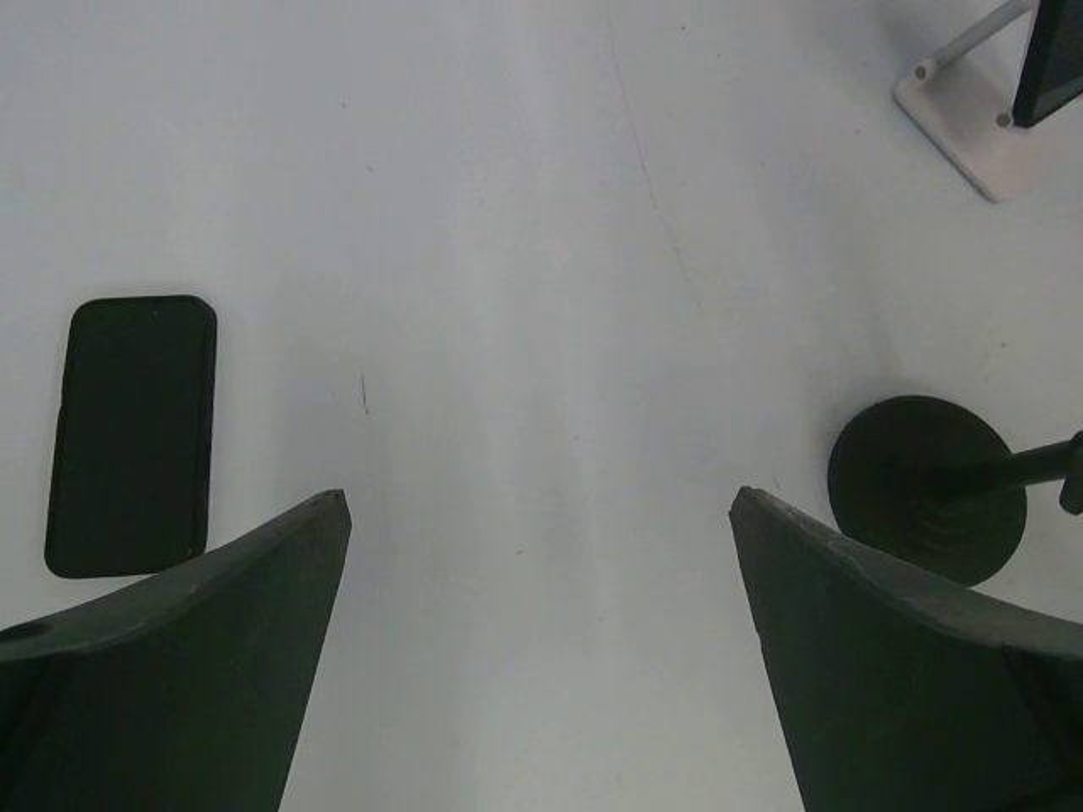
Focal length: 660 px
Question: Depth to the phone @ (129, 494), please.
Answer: I'd estimate 34.0cm.

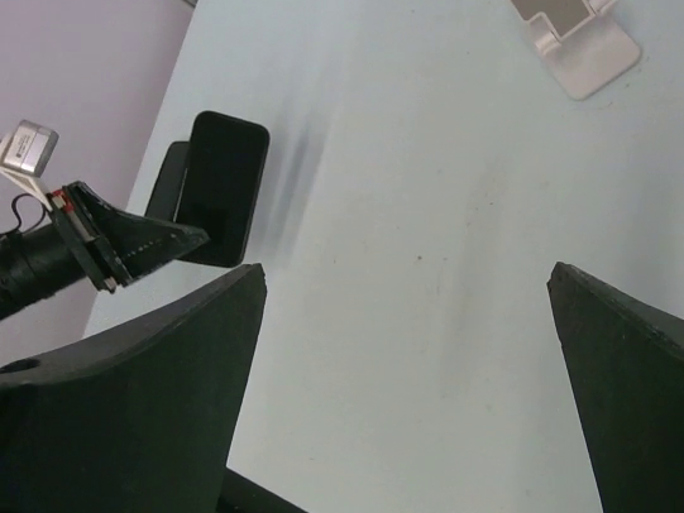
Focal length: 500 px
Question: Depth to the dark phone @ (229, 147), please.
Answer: I'd estimate 51.0cm.

